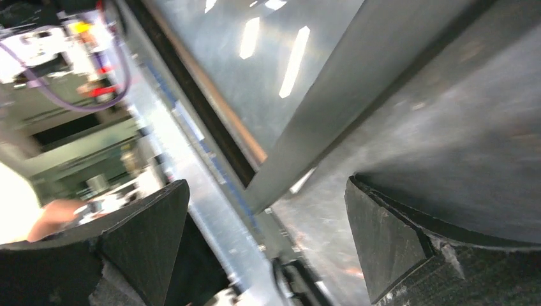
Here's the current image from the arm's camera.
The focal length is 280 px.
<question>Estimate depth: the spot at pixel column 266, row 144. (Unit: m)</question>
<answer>0.216 metres.</answer>
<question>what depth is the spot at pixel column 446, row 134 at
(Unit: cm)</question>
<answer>9.6 centimetres.</answer>
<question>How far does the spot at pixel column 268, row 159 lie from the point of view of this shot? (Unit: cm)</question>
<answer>20.6 centimetres.</answer>
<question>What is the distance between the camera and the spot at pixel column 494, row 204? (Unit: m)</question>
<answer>0.094 metres.</answer>
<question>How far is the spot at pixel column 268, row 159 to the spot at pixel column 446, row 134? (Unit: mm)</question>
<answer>127 millimetres.</answer>
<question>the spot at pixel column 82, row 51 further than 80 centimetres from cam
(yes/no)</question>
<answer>Yes.</answer>
